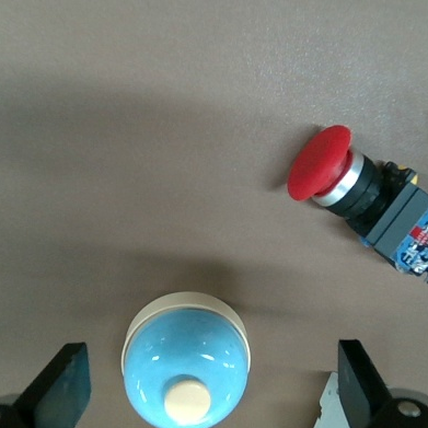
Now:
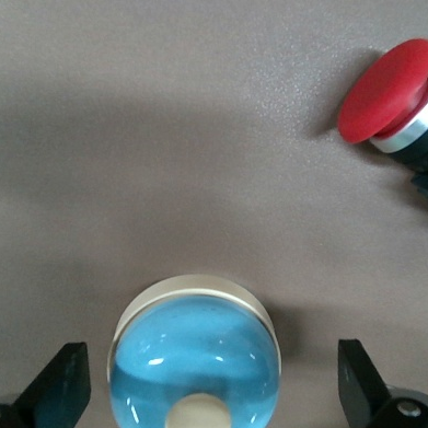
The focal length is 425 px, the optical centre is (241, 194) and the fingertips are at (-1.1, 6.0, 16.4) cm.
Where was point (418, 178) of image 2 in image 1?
[349, 221]
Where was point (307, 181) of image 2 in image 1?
[268, 221]
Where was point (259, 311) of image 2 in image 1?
[235, 319]
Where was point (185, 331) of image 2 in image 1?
[178, 336]
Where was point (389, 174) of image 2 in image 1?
[329, 216]
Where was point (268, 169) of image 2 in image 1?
[239, 213]
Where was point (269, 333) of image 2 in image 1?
[241, 337]
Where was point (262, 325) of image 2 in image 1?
[236, 332]
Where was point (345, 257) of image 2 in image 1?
[298, 277]
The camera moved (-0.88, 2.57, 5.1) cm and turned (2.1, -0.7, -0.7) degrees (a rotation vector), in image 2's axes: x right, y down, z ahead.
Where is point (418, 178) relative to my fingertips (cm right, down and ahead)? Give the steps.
Match in image 1: (349, 221)
Lens distortion: small
Corrected for the turn = (349, 221) rotated by (-2.1, 0.7, 0.7) degrees = (354, 238)
Shift in x = 354 - 418 = -64 px
Pixels from centre = 354 - 241 = 113 px
Depth = (focal length * move right - pixels from centre * move ahead) / shift = (425 * (-0.88) - 113 * 5.1) / (-64) = (-374 - 576.3) / (-64) = -950.3 / (-64) = 14.8 cm
Right of the camera = (x - centre x) * depth / focal length = (418 - 241) * 14.8 / 425 = 6.2 cm
Down from the camera = (y - centre y) * depth / focal length = (178 - 194) * 14.8 / 425 = -0.6 cm
Offset = (right, down, depth) - fingertips = (6.2, -0.6, 14.8) - (-1.1, 6.0, 16.4) = (7.3, -6.6, -1.6) cm
Is that point where the fingertips would close? no
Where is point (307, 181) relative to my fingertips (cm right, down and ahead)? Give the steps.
Match in image 1: (268, 221)
Lens distortion: small
Corrected for the turn = (268, 221) rotated by (-2.1, 0.7, 0.7) degrees = (273, 237)
Shift in y = 237 - 181 = 56 px
Pixels from centre = 237 - 194 = 43 px
Depth = (focal length * move down - pixels from centre * move ahead) / shift = (425 * 2.57 - 43 * 5.1) / 56 = (1092.25 - 219.3) / 56 = 872.95 / 56 = 15.6 cm
Right of the camera = (x - centre x) * depth / focal length = (307 - 241) * 15.6 / 425 = 2.4 cm
Down from the camera = (y - centre y) * depth / focal length = (181 - 194) * 15.6 / 425 = -0.5 cm
Offset = (right, down, depth) - fingertips = (2.4, -0.5, 15.6) - (-1.1, 6.0, 16.4) = (3.5, -6.5, -0.8) cm
Is that point where the fingertips would close? no
